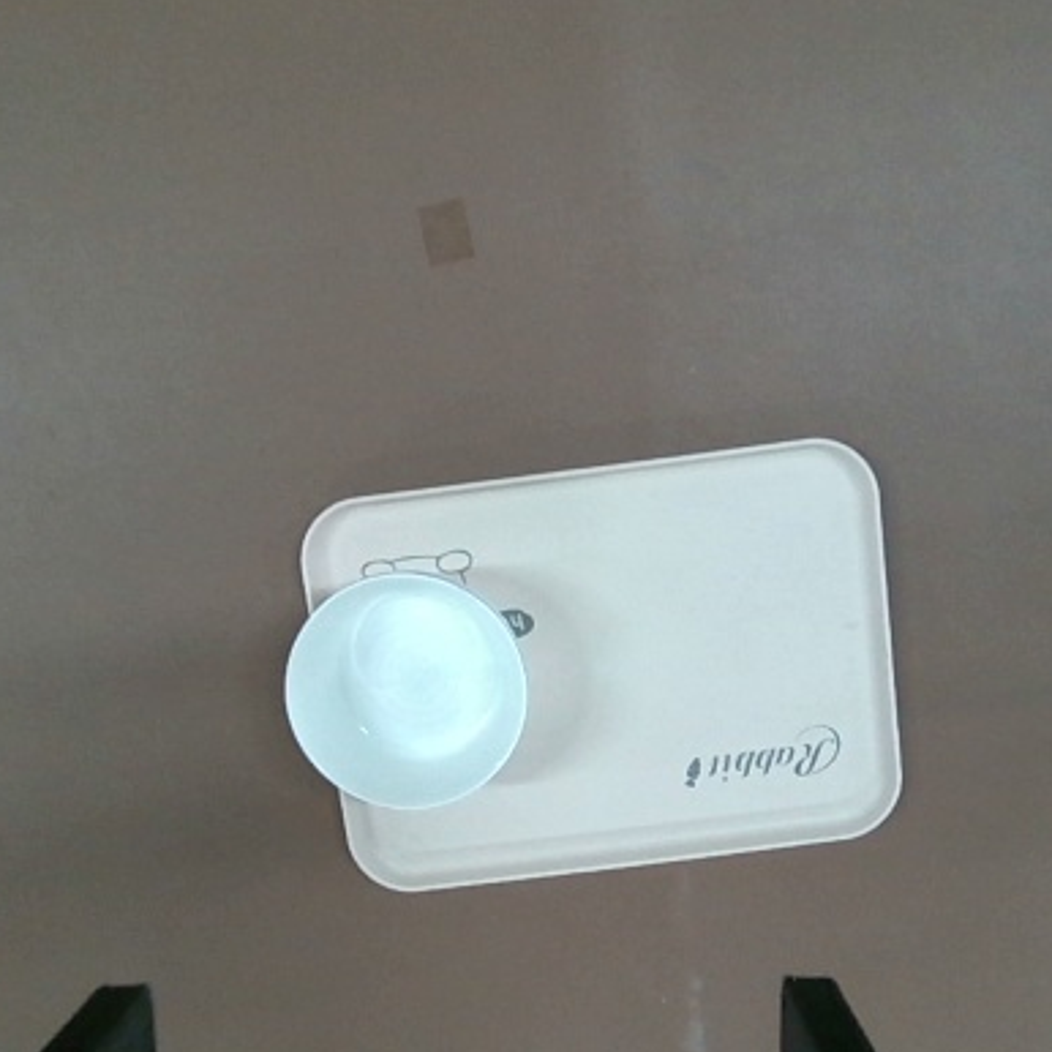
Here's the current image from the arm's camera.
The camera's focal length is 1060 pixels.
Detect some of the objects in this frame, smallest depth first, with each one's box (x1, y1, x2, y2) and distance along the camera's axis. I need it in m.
1. white bowl: [286, 572, 526, 809], 0.561 m
2. white rectangular tray: [303, 439, 902, 891], 0.573 m

